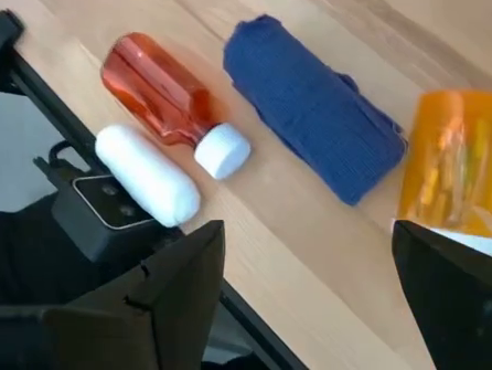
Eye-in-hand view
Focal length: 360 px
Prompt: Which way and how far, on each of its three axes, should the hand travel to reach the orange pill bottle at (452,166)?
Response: Right by 3 inches, up by 0 inches, forward by 2 inches

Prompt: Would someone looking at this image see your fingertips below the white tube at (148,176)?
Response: Yes

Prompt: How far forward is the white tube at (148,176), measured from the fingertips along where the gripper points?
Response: 4 inches

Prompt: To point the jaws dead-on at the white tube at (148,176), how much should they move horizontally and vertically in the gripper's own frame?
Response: Left by 3 inches, down by 1 inch

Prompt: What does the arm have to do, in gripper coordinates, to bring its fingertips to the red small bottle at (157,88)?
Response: Left by 3 inches, up by 1 inch, forward by 5 inches

